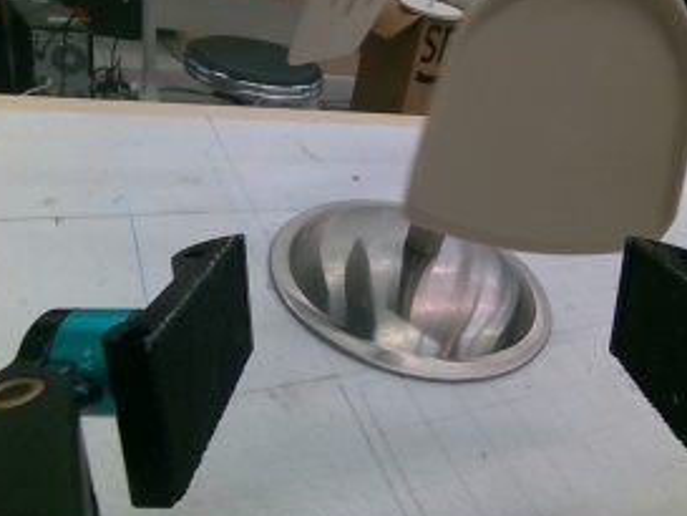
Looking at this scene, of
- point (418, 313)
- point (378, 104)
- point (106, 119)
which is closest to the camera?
point (418, 313)

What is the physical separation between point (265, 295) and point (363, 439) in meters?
0.085

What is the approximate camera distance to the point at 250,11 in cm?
182.3

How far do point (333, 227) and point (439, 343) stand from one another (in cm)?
9.5

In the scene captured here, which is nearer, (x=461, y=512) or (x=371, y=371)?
(x=461, y=512)

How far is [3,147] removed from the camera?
319 millimetres

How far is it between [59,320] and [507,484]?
0.166 meters

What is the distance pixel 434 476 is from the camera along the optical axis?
0.625ft

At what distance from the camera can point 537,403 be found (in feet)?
0.750

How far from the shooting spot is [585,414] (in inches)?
8.97

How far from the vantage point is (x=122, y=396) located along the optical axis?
70 millimetres

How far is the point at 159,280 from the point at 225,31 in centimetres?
179.3

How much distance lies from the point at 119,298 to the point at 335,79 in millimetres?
2547

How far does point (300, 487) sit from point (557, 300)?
0.601ft

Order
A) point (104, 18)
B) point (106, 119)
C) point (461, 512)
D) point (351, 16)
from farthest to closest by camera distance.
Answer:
point (104, 18), point (106, 119), point (351, 16), point (461, 512)

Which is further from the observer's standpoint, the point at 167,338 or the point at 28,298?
the point at 28,298

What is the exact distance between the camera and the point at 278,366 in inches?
8.70

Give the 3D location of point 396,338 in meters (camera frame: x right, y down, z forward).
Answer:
(0.024, 0.035, 0.240)

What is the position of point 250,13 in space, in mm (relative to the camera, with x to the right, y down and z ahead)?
(-308, -816, 1826)

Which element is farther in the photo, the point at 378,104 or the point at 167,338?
the point at 378,104

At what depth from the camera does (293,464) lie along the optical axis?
0.186 meters

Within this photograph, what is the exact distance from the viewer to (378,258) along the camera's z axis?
281 mm

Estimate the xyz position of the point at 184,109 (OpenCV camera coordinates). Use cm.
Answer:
(-11.7, -11.1, 41.3)
